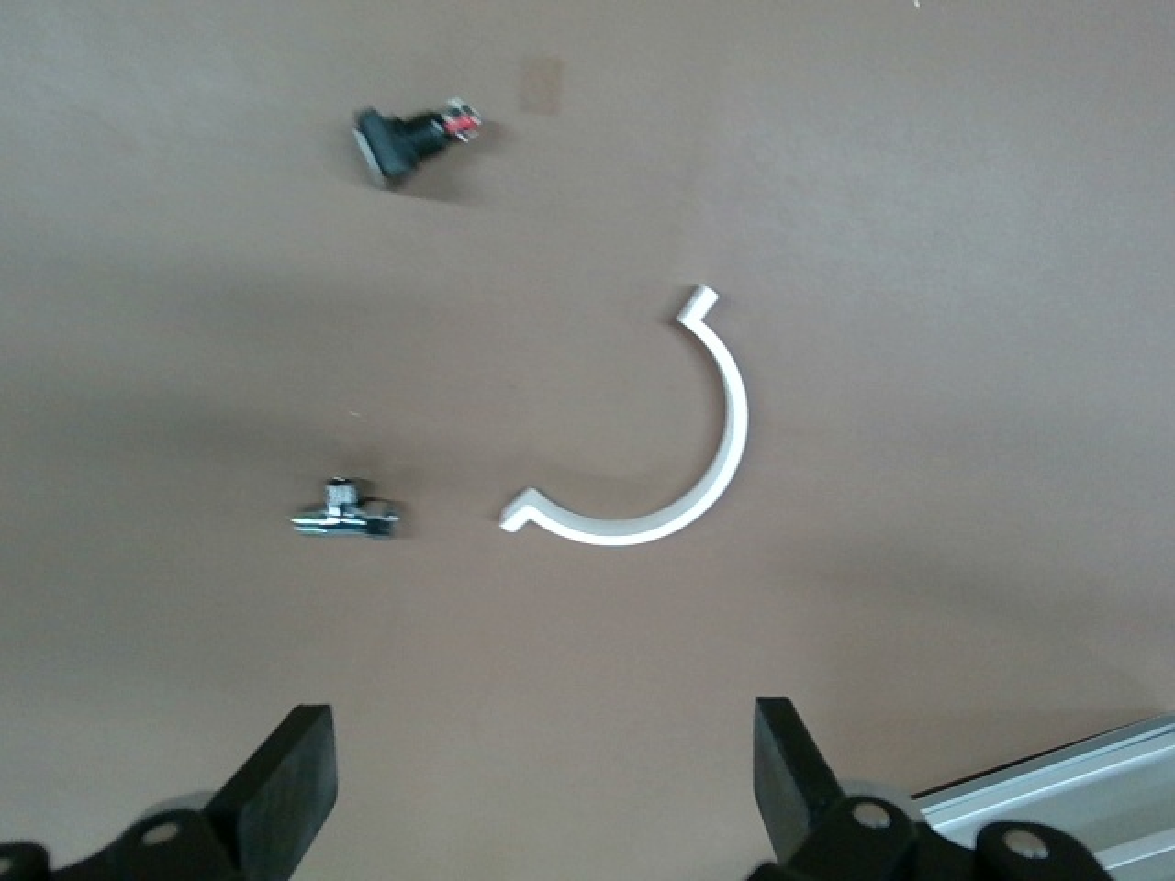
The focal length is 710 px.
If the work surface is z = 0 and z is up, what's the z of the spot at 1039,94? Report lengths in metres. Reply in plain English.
Its height is 0.000 metres.
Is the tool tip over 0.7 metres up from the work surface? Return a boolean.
False.
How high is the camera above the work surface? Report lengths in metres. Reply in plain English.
It's 0.439 metres up.
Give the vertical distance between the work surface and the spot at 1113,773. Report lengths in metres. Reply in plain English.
Its height is 0.029 metres.
